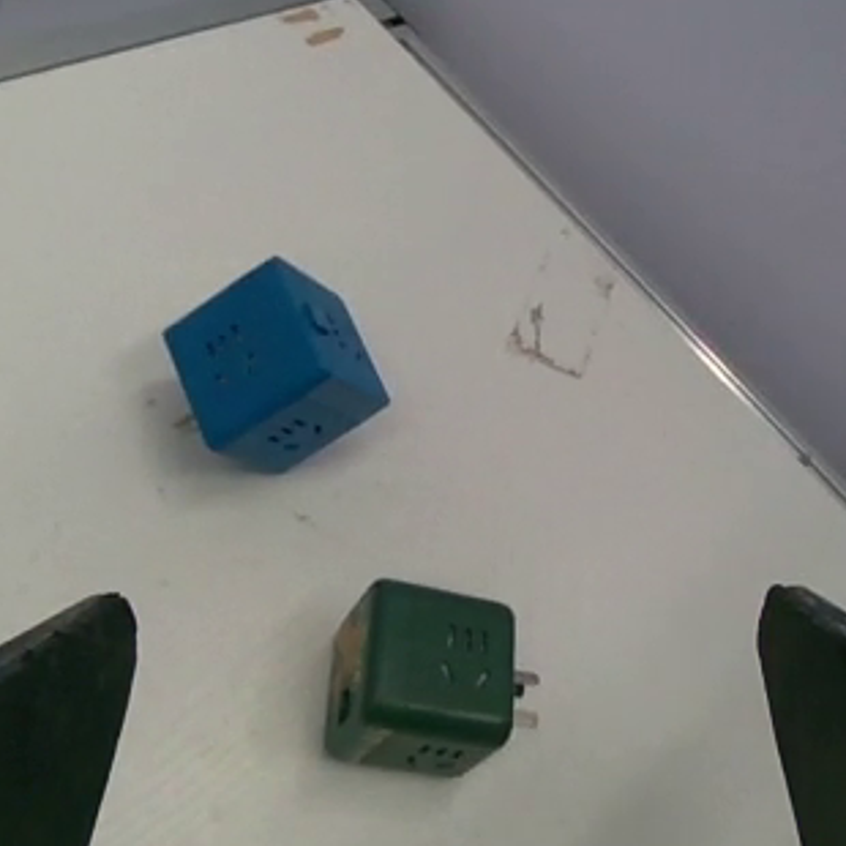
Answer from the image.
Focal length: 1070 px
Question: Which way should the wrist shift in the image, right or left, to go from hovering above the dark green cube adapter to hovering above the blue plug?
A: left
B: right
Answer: A

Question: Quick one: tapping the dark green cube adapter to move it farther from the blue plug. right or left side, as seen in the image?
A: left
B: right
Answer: A

